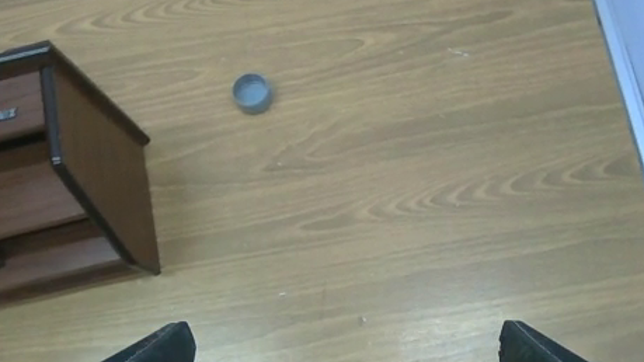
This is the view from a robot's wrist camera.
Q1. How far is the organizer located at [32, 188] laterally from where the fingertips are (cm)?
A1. left by 22.8cm

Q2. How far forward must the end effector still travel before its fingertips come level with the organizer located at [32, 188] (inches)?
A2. 8.2in

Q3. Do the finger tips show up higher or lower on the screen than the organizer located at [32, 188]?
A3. lower

